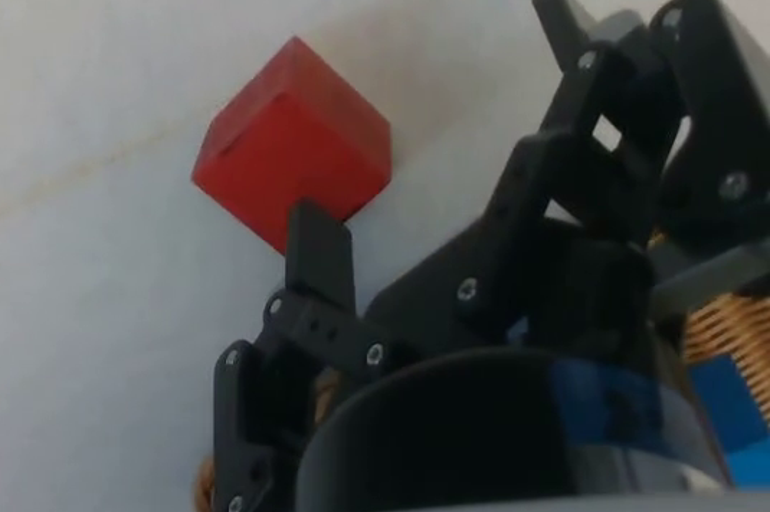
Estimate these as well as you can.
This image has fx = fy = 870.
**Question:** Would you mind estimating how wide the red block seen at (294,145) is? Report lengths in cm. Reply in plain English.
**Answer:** 6.5 centimetres, roughly.

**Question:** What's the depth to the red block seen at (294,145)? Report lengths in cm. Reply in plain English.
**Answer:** Looks like 28.4 centimetres.

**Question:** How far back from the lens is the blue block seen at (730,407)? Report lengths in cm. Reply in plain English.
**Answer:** Approximately 33.6 centimetres.

